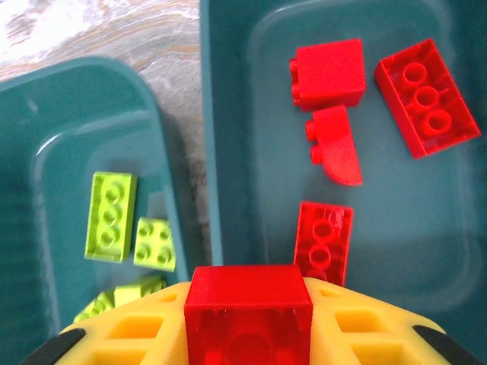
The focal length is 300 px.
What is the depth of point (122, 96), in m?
0.213
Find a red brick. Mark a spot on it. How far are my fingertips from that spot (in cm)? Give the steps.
Where the fingertips would meet: at (247, 295), depth ≈ 9.3 cm
Red brick: at (248, 301), depth ≈ 7.0 cm
Ahead = object depth − fingertip depth = 7.0 − 9.3 = -2.3 cm
Right of the fingertips ≈ 0.0 cm
Down from the fingertips ≈ -0.7 cm
Total distance = √(ahead² + right² + down²) = √((-2.3)² + 0.0² + (-0.7)²) = 2.4 cm
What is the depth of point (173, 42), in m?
0.238
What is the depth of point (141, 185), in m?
0.232
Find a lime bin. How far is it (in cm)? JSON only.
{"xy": [46, 189], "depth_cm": 25.0}
